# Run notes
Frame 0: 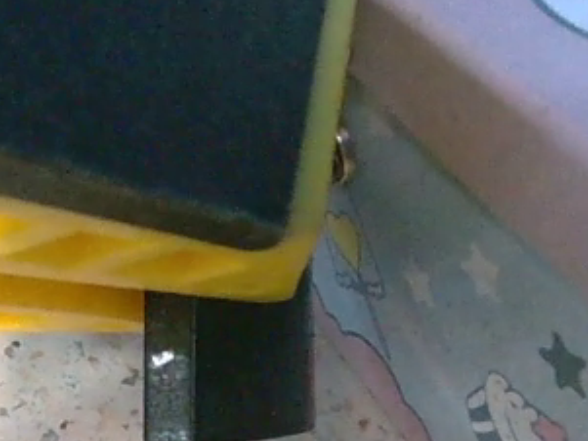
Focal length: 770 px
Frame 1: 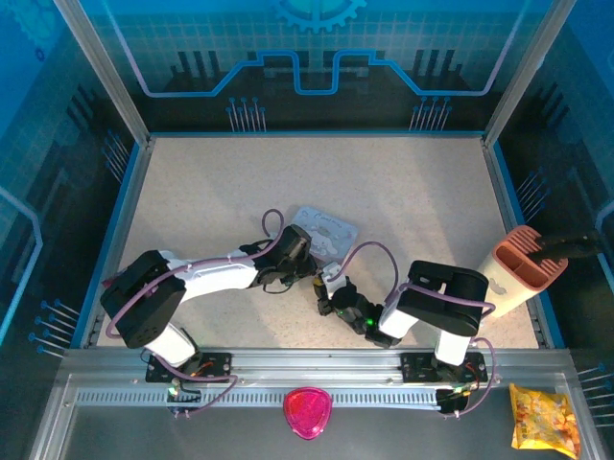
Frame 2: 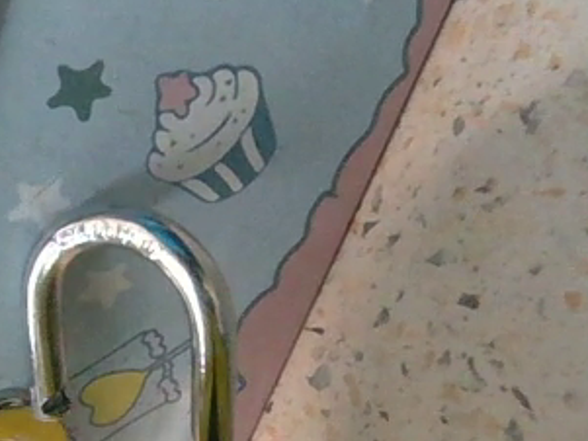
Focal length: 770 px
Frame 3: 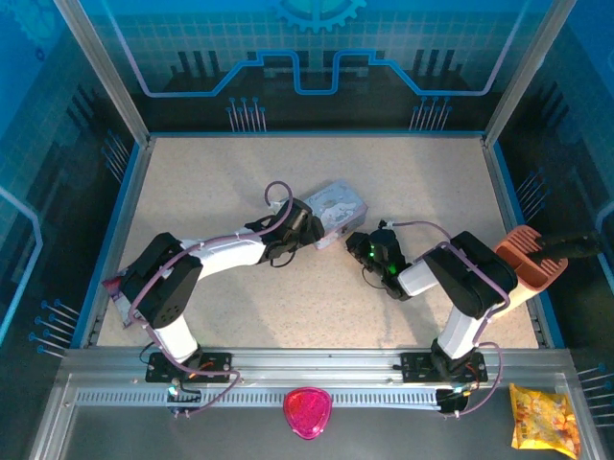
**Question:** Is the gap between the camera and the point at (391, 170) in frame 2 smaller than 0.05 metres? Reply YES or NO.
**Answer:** NO.

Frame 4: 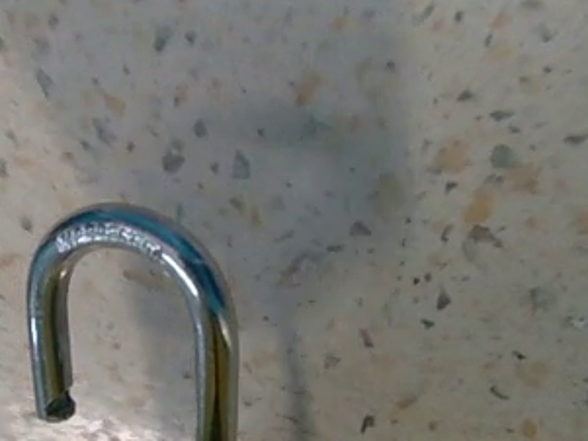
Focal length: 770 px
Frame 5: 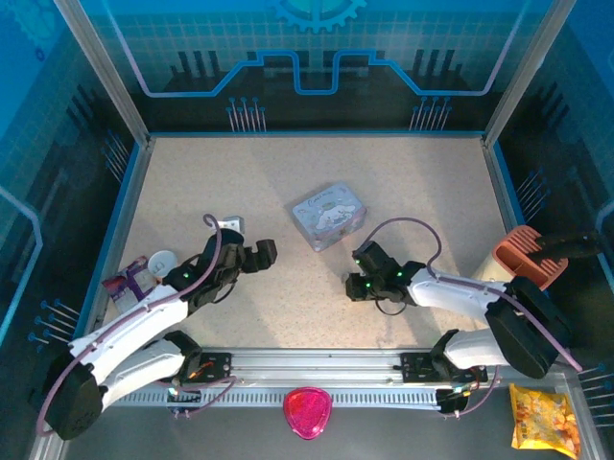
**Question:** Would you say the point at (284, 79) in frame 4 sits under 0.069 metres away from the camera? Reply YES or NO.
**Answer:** NO.

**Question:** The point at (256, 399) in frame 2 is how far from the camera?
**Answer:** 0.118 metres.

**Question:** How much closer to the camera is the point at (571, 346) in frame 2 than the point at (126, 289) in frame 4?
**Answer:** 0.021 metres.

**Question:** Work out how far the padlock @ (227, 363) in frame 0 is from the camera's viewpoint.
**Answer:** 0.087 metres.

